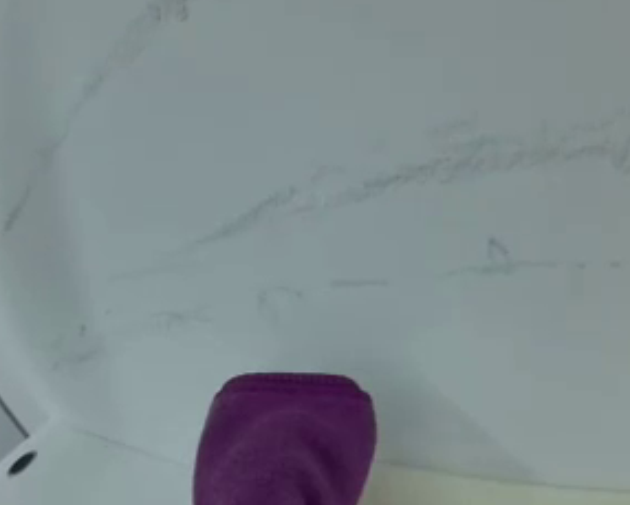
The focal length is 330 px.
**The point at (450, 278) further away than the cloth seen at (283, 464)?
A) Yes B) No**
A

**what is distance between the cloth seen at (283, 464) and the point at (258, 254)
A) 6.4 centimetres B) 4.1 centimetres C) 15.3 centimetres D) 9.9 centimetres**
D

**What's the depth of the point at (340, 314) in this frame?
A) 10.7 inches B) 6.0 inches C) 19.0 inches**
B

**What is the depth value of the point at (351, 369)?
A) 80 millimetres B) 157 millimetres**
B

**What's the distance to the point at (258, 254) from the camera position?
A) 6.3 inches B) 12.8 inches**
A

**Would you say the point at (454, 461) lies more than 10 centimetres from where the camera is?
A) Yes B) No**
A

